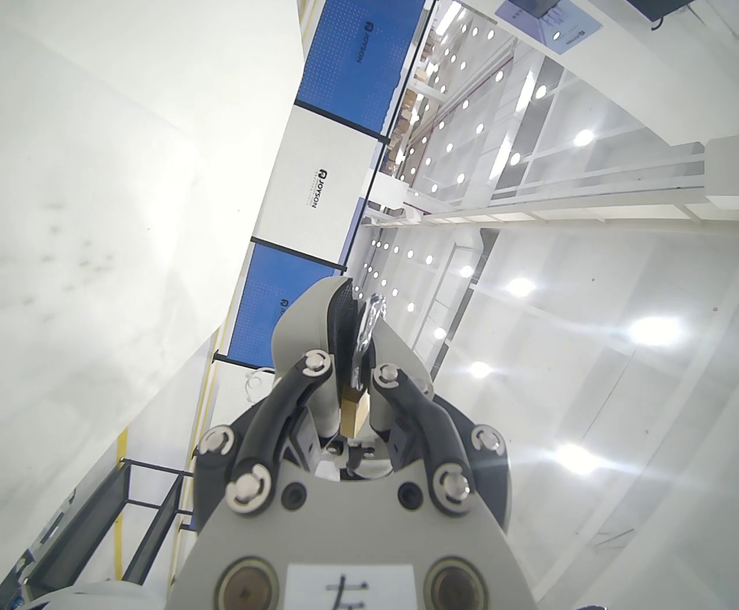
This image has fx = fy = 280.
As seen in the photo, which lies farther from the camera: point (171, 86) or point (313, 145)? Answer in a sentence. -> Between point (171, 86) and point (313, 145), the more distant from the lens is point (313, 145).
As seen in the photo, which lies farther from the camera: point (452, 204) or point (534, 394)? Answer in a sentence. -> Between point (452, 204) and point (534, 394), the more distant from the lens is point (452, 204).
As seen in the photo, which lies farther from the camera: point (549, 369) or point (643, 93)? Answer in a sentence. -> Between point (549, 369) and point (643, 93), the more distant from the lens is point (549, 369).
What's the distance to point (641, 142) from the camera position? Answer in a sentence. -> From where the picture was taken, point (641, 142) is about 4.10 m away.
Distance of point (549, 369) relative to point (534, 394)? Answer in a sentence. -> The 3D distance between point (534, 394) and point (549, 369) comes to 0.66 m.
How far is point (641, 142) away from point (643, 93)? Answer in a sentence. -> Measured point to point, point (641, 142) and point (643, 93) are 2.94 m apart.
